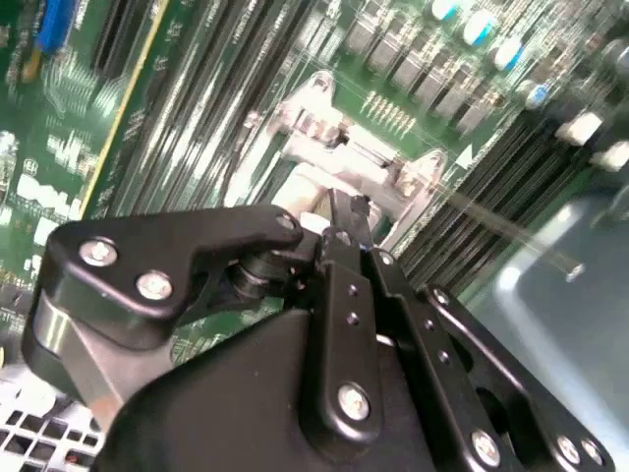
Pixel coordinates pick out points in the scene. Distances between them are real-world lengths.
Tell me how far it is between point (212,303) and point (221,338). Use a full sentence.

As the crow flies, point (212,303) to point (221,338) is 11.0 cm.

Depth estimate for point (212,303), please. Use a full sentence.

From the viewpoint of this photo, point (212,303) is 10.1 cm away.

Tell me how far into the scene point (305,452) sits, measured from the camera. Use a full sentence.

Point (305,452) appears at a camera distance of 5.9 cm.

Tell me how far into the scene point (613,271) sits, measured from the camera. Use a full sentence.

The depth at point (613,271) is 14.4 cm.

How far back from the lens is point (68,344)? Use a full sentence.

Along the camera's viewing axis, point (68,344) is 6.8 cm out.

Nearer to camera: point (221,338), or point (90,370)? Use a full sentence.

Out of point (221,338) and point (90,370), closest to the camera is point (90,370).

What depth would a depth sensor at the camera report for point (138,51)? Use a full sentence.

From the viewpoint of this photo, point (138,51) is 13.5 cm away.

